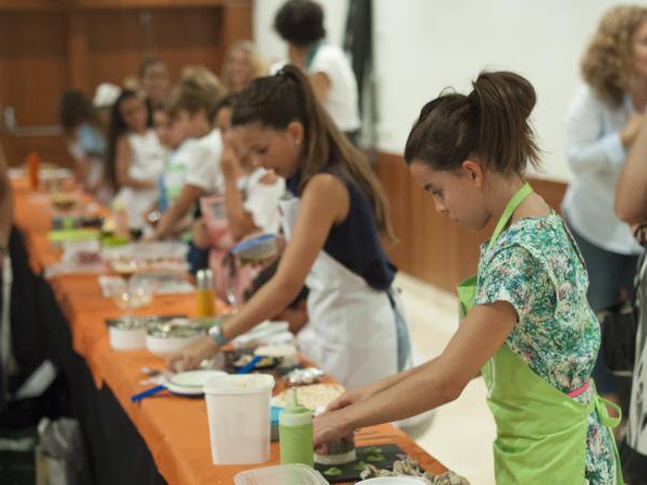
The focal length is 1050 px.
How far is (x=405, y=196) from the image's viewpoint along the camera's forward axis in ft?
23.1

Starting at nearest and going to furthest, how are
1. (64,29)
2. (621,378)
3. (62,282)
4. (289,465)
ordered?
(289,465), (621,378), (62,282), (64,29)

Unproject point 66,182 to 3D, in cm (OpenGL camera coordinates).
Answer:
(-185, 44, -765)

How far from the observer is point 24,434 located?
119 inches

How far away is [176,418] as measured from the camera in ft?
7.28

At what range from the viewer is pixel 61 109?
23.6 feet

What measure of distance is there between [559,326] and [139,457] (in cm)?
114

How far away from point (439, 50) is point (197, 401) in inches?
177

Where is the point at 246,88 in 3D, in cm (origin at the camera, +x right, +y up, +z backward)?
(-21, 42, -285)

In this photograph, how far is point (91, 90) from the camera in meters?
11.4

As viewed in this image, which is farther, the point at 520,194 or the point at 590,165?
the point at 590,165

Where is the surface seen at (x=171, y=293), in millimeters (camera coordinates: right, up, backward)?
(-512, -170, -3555)

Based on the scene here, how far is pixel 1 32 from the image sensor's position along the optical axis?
11.2 meters

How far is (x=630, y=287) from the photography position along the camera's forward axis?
12.8ft

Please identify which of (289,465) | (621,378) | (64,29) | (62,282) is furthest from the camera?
(64,29)

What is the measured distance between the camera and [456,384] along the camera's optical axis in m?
1.74

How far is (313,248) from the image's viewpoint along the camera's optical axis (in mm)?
2671

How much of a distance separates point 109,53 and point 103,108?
11.7ft

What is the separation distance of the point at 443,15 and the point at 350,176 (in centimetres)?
386

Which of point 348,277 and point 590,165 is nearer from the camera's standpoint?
point 348,277

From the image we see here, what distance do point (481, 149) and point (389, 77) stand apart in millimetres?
5582

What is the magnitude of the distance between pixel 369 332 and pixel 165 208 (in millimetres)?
2283
